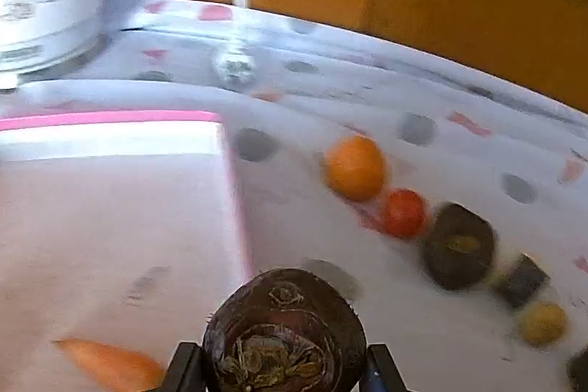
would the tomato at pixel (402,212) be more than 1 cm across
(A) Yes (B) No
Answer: A
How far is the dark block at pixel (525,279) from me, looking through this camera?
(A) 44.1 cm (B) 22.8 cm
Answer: B
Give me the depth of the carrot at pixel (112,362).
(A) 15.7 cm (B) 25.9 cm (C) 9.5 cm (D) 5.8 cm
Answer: A
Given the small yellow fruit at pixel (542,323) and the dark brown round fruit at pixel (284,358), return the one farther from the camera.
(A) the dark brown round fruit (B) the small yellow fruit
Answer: B
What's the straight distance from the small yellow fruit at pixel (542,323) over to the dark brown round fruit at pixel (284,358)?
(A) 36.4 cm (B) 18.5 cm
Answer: B
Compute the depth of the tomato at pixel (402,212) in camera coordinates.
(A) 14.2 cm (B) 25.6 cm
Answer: B
